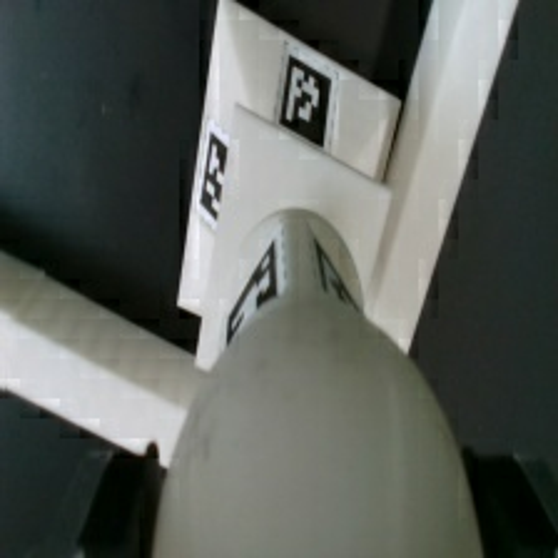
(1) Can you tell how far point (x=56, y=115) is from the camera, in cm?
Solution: Looks like 18.3 centimeters.
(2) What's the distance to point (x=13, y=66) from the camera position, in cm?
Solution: Depth: 17.8 centimeters.
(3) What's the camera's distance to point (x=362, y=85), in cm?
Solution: Maybe 17.8 centimeters.
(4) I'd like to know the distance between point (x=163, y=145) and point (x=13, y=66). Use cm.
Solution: Best guess: 6.8 centimeters.
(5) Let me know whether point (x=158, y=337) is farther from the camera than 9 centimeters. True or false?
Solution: true
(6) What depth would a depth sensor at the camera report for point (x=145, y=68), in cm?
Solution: Estimated at 18.1 centimeters.
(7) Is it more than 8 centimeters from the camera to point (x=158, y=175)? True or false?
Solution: true
